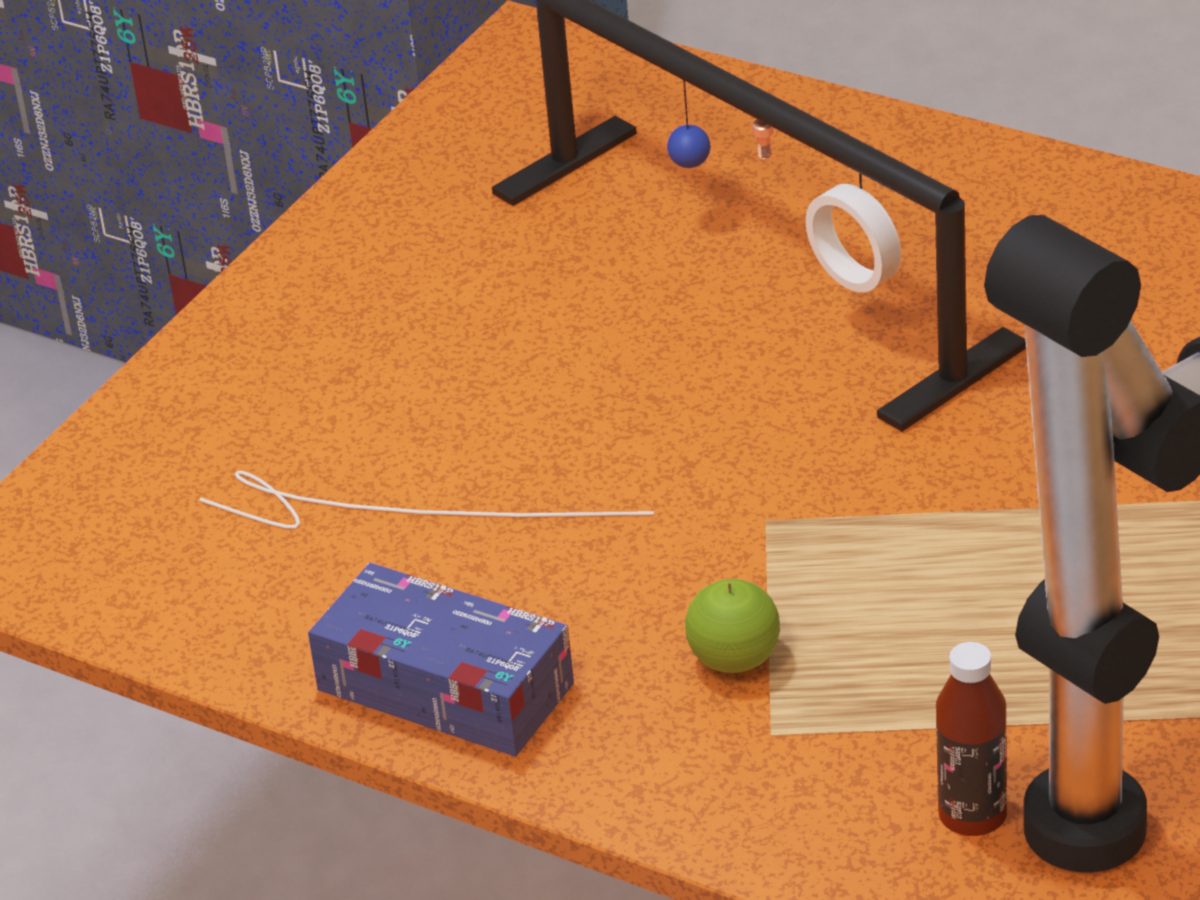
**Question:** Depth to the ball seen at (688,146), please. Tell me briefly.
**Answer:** The depth is 3.33 metres.

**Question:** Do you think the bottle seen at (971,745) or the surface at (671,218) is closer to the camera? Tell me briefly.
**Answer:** The bottle seen at (971,745) is nearer.

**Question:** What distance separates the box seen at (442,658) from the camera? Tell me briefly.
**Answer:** 2.89 metres from the camera.

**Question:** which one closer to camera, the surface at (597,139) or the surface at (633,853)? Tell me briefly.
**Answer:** The surface at (633,853).

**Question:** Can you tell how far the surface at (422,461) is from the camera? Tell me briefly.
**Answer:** It's about 3.19 metres away.

